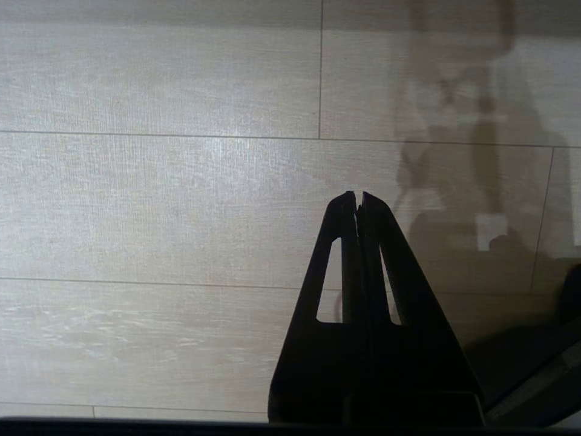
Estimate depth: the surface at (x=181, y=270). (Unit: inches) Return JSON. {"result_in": 21.2}
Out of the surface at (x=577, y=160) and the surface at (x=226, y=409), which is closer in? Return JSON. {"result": "surface at (x=577, y=160)"}
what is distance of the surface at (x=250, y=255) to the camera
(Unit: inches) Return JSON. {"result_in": 20.6}
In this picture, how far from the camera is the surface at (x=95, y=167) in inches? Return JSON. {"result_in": 20.4}
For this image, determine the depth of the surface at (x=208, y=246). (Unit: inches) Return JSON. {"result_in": 20.7}
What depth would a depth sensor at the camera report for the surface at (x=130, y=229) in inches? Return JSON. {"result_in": 21.0}
